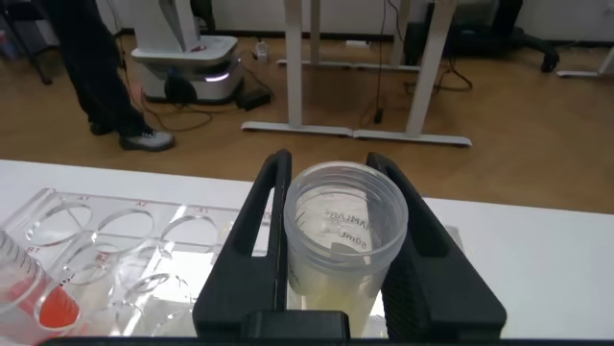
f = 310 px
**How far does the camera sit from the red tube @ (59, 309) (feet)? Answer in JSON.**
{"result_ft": 0.5}

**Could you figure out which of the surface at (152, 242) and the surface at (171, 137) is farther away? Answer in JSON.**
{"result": "surface at (171, 137)"}

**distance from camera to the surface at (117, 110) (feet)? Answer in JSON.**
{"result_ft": 4.6}

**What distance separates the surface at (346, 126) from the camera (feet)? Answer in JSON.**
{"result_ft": 5.6}

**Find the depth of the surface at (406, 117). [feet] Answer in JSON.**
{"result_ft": 5.8}

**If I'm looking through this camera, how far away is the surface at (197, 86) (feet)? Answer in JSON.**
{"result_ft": 6.0}

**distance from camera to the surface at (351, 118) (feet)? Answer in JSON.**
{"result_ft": 5.8}

